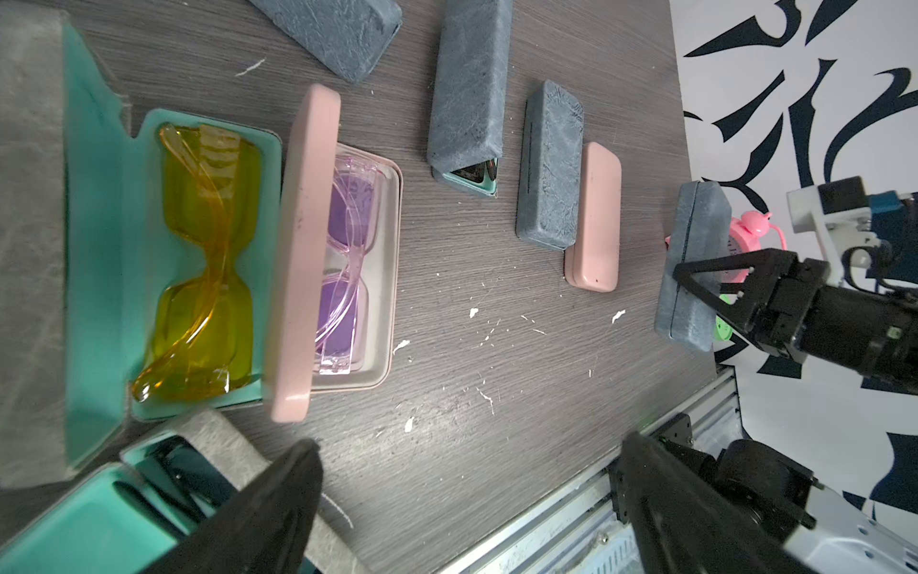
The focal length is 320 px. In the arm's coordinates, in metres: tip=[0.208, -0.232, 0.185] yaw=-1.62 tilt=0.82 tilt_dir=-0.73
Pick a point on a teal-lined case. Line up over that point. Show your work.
Teal-lined case: pixel (99, 248)
Going straight down, the gripper lands at: (339, 380)
Error right in the image ≈ -0.121 m
Error up in the image ≈ 0.073 m
Image right, in the arm's axes = (cos(yaw), sin(yaw)) = (cos(-1.62), sin(-1.62)) = (-0.049, -0.999)
Image up, in the arm's axes = (-sin(yaw), cos(yaw)) = (0.999, -0.049)
Move = error right × image right + error up × image up = -0.121 × (-0.049, -0.999) + 0.073 × (0.999, -0.049) = (0.079, 0.117) m
New position = tip + move = (0.208, -0.232) + (0.079, 0.117) = (0.287, -0.115) m
Distance to move = √(0.079² + 0.117²) = 0.141 m
Lined up before the move (within 0.02 m)? 0.141 ≥ 0.02, so no
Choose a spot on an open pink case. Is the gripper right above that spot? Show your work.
Open pink case: pixel (302, 248)
Going straight down, the gripper lands at: (339, 380)
Error right in the image ≈ -0.038 m
Error up in the image ≈ 0.071 m
Image right, in the arm's axes = (cos(yaw), sin(yaw)) = (cos(-1.62), sin(-1.62)) = (-0.049, -0.999)
Image up, in the arm's axes = (-sin(yaw), cos(yaw)) = (0.999, -0.049)
Move = error right × image right + error up × image up = -0.038 × (-0.049, -0.999) + 0.071 × (0.999, -0.049) = (0.073, 0.034) m
New position = tip + move = (0.208, -0.232) + (0.073, 0.034) = (0.281, -0.198) m
Distance to move = √(0.073² + 0.034²) = 0.081 m
Lined up (within 0.02 m)? 0.081 ≥ 0.02, so no
